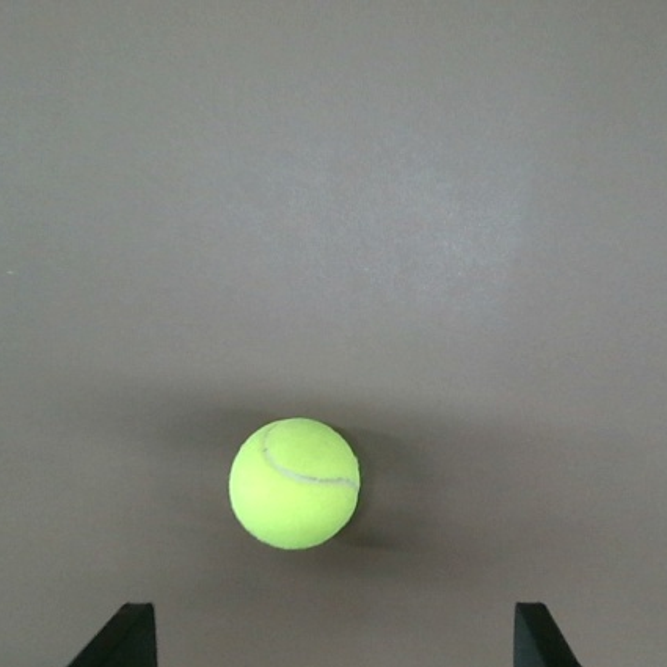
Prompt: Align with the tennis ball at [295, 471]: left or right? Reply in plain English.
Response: Compared with the jaws, the tennis ball at [295, 471] is off to the left.

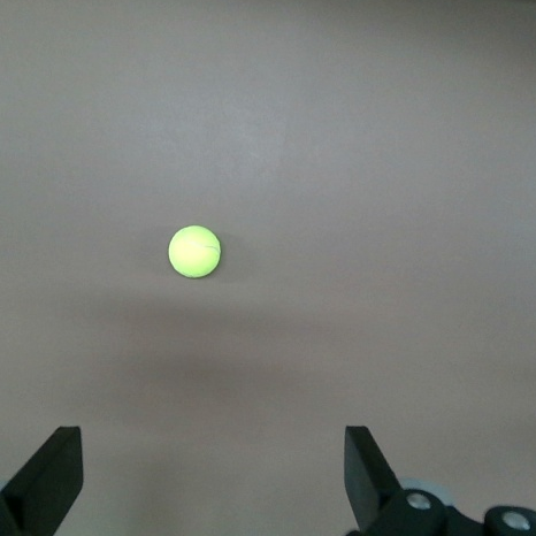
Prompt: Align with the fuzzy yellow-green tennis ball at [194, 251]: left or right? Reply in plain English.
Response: Compared with the jaws, the fuzzy yellow-green tennis ball at [194, 251] is off to the left.

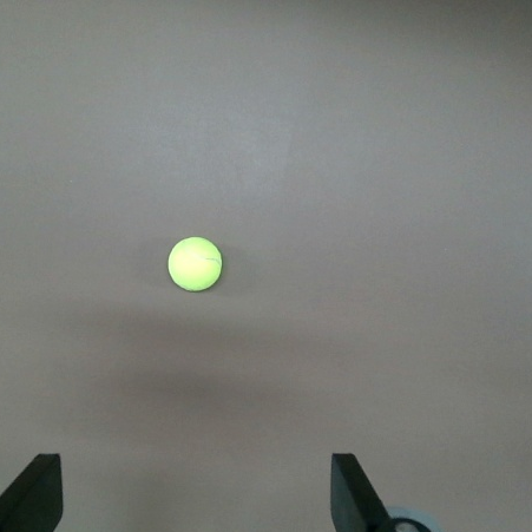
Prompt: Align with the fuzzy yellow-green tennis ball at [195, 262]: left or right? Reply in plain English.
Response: Compared with the jaws, the fuzzy yellow-green tennis ball at [195, 262] is off to the left.

